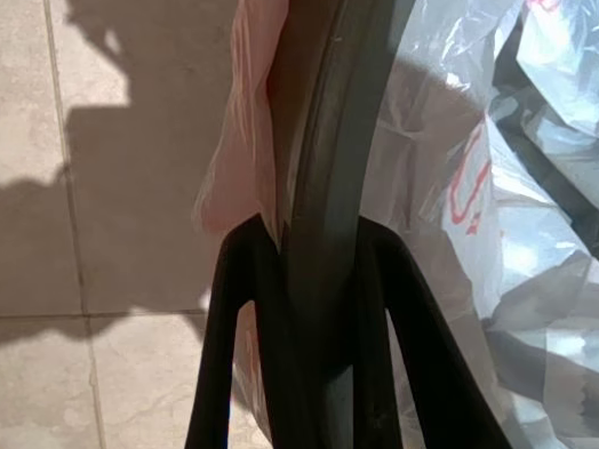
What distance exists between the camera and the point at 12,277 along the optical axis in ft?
1.440

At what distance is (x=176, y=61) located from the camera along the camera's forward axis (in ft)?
1.383

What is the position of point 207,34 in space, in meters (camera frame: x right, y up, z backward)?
(-0.053, 0.105, -0.419)

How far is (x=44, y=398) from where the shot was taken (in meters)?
0.459

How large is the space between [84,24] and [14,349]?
20.1 cm

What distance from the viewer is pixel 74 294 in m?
0.445

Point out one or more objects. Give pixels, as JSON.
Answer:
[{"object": "hoop", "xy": [332, 82]}]

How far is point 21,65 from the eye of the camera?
0.414 m

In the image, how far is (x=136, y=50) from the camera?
1.369 feet

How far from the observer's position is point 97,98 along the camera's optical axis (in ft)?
1.380

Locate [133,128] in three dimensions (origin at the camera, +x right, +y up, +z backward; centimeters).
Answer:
(-9.7, 5.5, -42.6)

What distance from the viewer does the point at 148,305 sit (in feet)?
1.476
